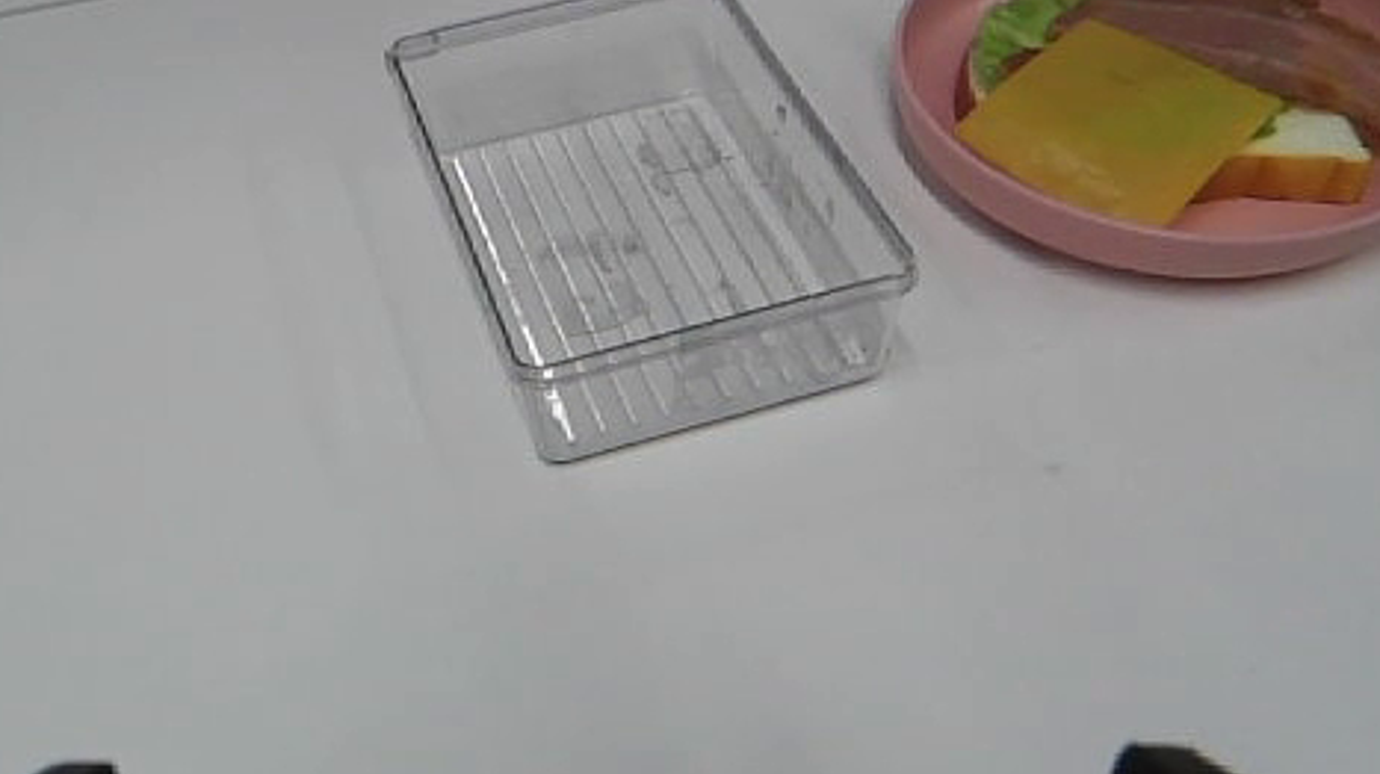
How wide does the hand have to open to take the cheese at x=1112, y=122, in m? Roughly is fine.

0.08 m

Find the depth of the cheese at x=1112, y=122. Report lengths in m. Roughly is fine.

Depth: 0.53 m.

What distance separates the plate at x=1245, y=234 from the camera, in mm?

495 mm or so.

